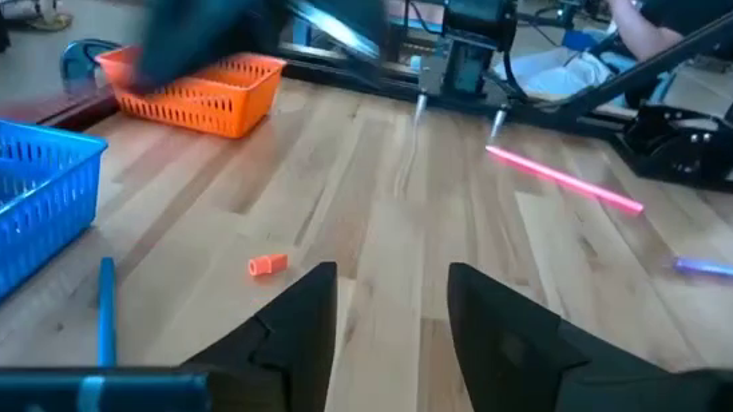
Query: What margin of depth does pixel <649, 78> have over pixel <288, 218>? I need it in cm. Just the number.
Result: 21.3
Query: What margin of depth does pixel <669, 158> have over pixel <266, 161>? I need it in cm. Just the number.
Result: 9.7
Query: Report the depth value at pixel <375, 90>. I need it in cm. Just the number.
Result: 61.1
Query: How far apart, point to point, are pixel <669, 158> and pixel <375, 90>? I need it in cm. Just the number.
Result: 37.2
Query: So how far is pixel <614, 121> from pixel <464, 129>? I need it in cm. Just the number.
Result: 22.6
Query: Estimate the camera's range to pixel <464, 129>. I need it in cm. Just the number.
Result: 55.5
